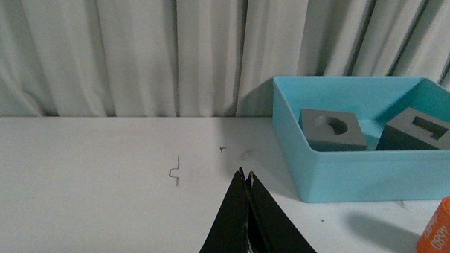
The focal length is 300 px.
Query: what move, relative to the hand itself, reaches the orange plastic cylinder seen at column 434, row 241
Result: right: 0.253 m / down: 0.237 m / forward: 0.146 m
Query: How should I move, left or right, to get my gripper in line with the large turquoise plastic bin seen at column 323, row 167?
Result: right
Query: How far away along the pointing direction is the large turquoise plastic bin seen at column 323, row 167 from the gripper fingertips?
Result: 0.224 m
